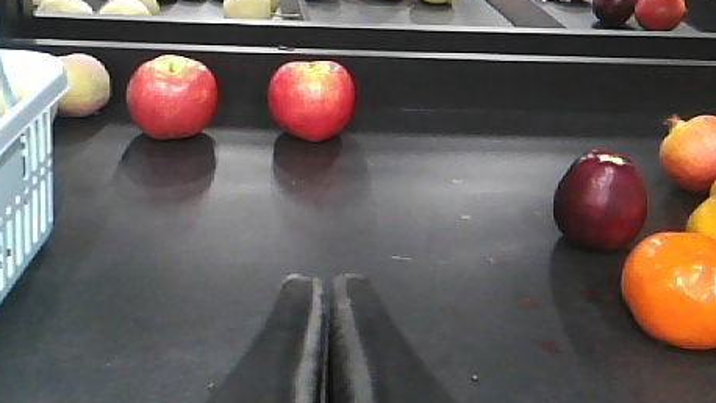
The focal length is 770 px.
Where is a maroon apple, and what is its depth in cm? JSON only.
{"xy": [613, 2], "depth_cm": 137.9}
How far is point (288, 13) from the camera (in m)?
1.348
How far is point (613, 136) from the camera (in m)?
0.935
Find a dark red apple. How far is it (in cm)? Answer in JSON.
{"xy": [599, 203], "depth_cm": 64.5}
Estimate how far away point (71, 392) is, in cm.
48.8
